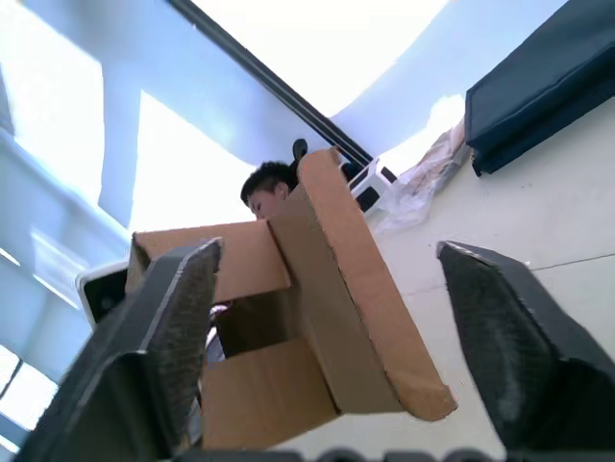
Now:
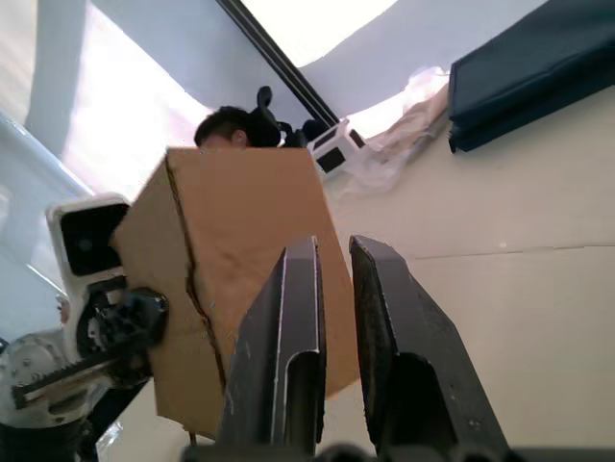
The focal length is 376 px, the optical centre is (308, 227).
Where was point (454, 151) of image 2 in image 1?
[479, 175]
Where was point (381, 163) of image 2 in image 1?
[411, 196]
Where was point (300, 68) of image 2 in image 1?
[330, 118]
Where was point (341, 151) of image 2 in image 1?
[375, 189]
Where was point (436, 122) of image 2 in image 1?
[460, 149]
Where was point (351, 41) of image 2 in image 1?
[372, 86]
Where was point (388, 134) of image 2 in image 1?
[417, 166]
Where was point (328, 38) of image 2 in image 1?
[351, 87]
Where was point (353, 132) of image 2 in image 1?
[384, 169]
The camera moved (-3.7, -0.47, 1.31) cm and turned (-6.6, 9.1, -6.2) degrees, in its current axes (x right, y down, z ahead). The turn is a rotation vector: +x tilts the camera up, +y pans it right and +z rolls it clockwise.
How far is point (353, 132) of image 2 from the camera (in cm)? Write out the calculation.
In image 1: (384, 169)
Lens distortion: small
With the camera's turn undone = (384, 169) rotated by (6.6, -9.1, 6.2) degrees = (333, 131)
Disparity in x = 333 - 353 = -20 px
Pixels from centre = 333 - 308 = 25 px
Depth = (focal length * move right - pixels from centre * move ahead) / disparity = (376 * (-3.7) - 25 * 1.31) / (-20) = (-1391.2 - 32.75) / (-20) = -1423.95 / (-20) = 71.2 cm
